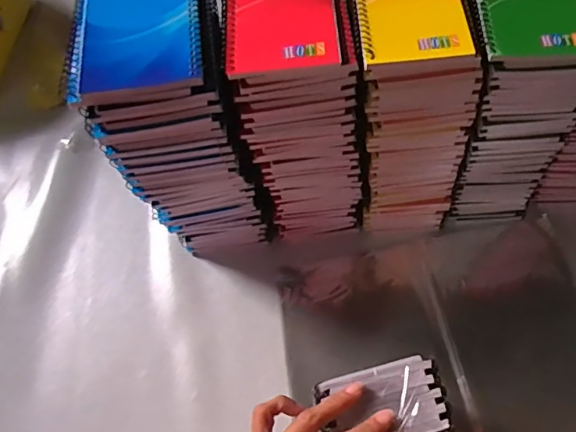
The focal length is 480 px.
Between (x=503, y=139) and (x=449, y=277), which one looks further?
(x=449, y=277)

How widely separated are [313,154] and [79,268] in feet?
1.027

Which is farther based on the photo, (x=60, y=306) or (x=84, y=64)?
(x=60, y=306)

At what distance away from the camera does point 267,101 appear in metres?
0.377

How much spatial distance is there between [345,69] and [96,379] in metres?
0.392

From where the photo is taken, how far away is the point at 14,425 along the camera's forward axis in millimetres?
510

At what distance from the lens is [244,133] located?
40.3cm

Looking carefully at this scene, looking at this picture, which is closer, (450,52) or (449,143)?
(450,52)

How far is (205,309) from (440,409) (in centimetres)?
28.5

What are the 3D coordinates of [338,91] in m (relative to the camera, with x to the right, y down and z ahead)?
(0.040, -0.095, 0.369)

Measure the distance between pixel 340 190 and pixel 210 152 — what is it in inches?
5.77

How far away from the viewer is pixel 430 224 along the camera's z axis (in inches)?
20.99

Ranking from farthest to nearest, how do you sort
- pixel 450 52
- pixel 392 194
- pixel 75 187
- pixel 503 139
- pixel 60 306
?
pixel 75 187, pixel 60 306, pixel 392 194, pixel 503 139, pixel 450 52

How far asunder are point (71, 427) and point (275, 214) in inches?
10.91

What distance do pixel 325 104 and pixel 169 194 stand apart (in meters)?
0.171

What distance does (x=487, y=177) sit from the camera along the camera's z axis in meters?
0.478

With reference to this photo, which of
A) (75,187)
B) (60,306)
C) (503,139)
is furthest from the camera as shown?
(75,187)

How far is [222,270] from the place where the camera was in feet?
1.850

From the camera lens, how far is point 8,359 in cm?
54.8

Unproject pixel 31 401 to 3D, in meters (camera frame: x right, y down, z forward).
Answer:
(-0.239, 0.178, 0.518)

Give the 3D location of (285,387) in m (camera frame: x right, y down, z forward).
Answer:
(0.000, 0.171, 0.490)

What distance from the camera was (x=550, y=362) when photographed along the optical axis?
1.479ft

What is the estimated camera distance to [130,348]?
535 millimetres
